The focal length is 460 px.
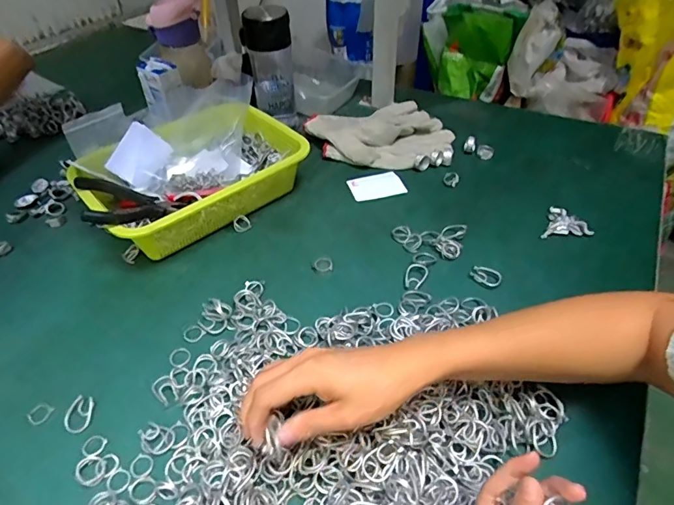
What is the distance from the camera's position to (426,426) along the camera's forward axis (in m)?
0.381

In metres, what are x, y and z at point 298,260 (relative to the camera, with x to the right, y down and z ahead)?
(-0.045, 0.010, 0.551)

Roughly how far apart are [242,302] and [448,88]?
159.3cm

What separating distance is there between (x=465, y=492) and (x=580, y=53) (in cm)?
167.2

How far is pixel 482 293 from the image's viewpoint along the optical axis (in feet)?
1.680

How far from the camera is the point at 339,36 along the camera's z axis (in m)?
2.200

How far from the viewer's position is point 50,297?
51.1cm

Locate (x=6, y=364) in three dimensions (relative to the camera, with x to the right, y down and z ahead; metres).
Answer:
(-0.324, 0.110, 0.454)

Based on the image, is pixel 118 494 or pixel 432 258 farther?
pixel 432 258

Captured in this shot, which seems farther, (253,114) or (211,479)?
(253,114)

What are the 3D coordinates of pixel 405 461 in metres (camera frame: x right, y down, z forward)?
(0.052, 0.159, 0.352)

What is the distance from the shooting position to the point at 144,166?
0.612 m

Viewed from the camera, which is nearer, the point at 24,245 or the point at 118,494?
the point at 118,494

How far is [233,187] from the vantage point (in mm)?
571

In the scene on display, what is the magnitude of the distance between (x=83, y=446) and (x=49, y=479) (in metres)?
0.032

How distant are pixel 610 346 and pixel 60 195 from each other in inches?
26.70

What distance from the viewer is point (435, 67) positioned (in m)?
1.852

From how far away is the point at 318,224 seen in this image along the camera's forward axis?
0.592 meters

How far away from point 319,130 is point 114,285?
15.03 inches

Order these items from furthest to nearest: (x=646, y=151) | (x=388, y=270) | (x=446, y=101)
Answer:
(x=446, y=101) > (x=646, y=151) > (x=388, y=270)

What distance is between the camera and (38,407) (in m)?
0.424

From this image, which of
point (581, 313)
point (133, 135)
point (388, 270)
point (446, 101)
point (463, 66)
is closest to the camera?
point (581, 313)
